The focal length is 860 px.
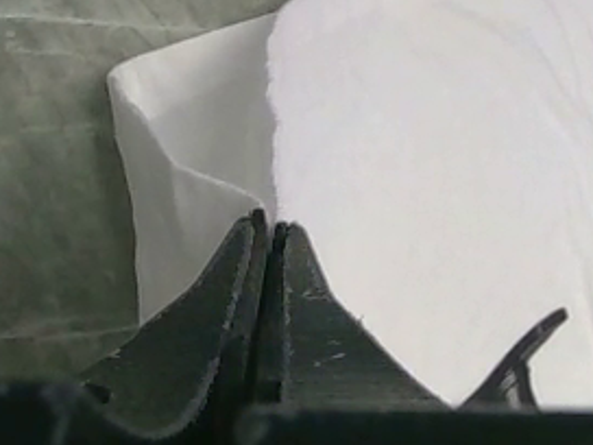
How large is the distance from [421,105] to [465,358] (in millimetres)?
117

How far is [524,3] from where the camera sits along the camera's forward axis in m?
0.442

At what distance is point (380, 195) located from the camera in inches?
14.57

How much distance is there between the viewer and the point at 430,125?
0.393 m

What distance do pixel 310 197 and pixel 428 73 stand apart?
0.095 m

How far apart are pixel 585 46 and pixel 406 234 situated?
182mm

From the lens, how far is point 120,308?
29.5cm

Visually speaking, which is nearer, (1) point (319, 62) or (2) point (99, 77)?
(2) point (99, 77)

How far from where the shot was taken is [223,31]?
325 mm

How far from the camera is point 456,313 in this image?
0.394 meters

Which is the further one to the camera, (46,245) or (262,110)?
(262,110)

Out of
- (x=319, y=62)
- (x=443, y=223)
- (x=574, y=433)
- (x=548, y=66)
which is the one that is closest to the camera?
(x=574, y=433)

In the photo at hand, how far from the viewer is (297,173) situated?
341 millimetres

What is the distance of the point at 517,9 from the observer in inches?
17.22

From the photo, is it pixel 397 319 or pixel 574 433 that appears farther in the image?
pixel 397 319

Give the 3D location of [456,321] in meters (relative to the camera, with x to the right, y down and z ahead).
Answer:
(0.073, 0.045, 0.394)

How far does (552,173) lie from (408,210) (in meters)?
0.110

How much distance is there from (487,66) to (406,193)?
3.50 inches

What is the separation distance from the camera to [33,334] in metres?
0.277

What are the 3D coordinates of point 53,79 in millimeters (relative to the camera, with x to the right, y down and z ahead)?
(-82, -48, 285)

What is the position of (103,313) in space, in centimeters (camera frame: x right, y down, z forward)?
(-6.5, 3.0, 29.1)

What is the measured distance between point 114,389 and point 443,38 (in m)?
0.350

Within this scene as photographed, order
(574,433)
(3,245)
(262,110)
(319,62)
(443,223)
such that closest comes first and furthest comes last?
(574,433) < (3,245) < (262,110) < (319,62) < (443,223)
